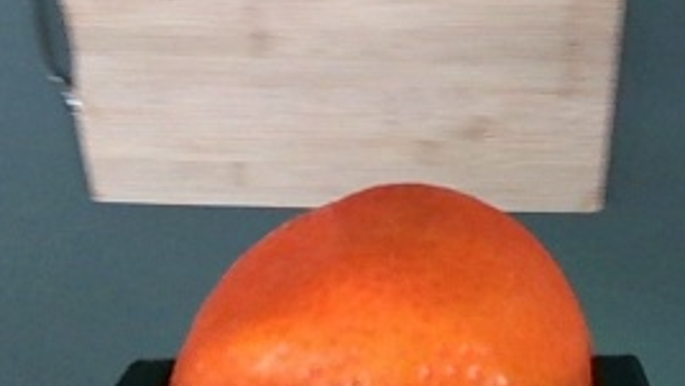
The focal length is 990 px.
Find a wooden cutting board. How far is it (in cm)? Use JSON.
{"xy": [307, 19], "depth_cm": 58.4}
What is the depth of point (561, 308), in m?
0.147
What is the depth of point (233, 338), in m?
0.134
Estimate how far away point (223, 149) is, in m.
0.626
